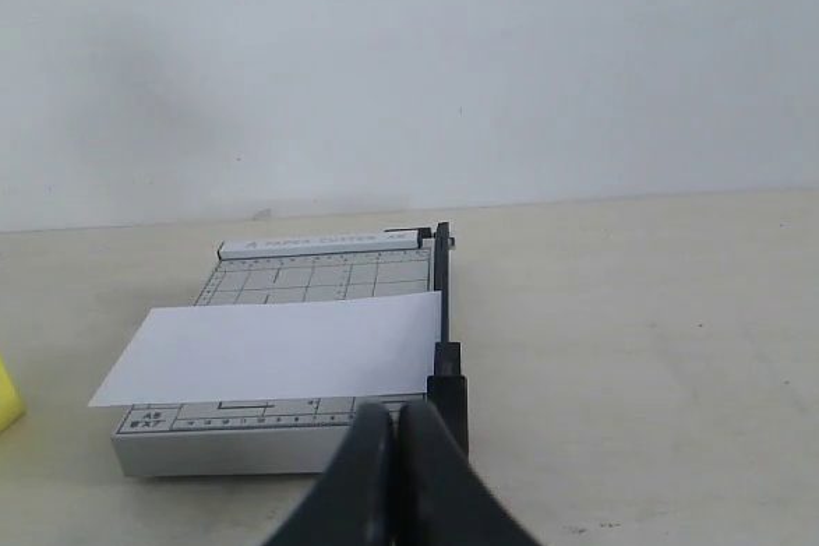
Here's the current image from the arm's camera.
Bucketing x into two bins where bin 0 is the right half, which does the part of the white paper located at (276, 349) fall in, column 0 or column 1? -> column 1
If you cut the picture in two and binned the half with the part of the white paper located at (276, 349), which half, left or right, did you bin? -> left
